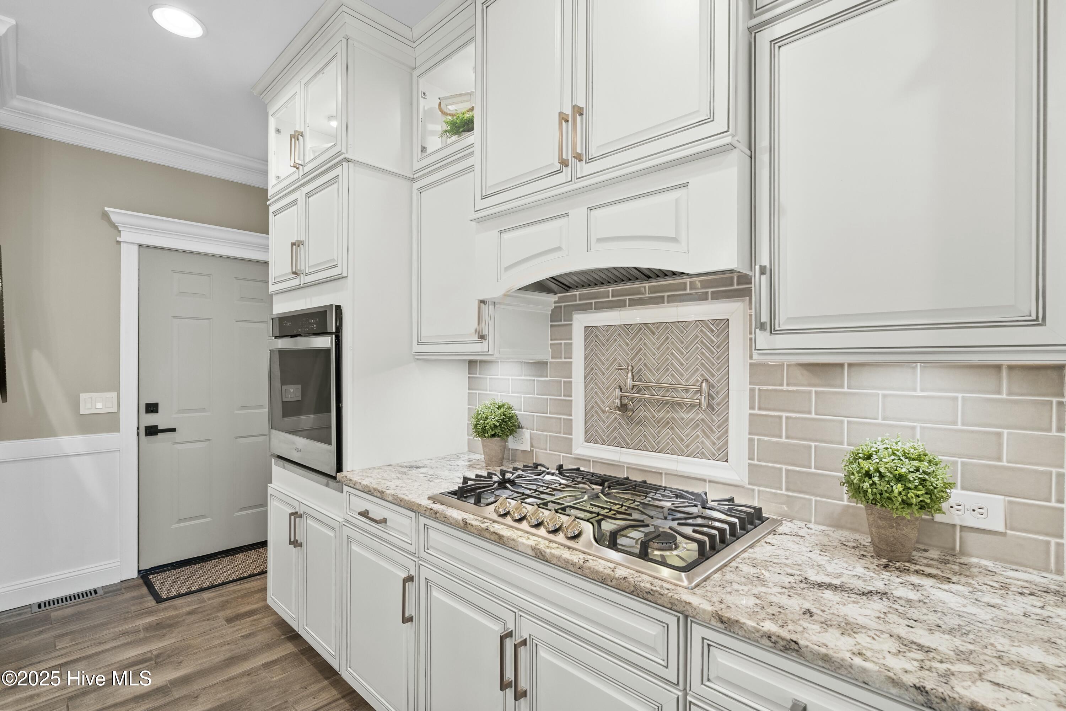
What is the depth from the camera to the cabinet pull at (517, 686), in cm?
120.3
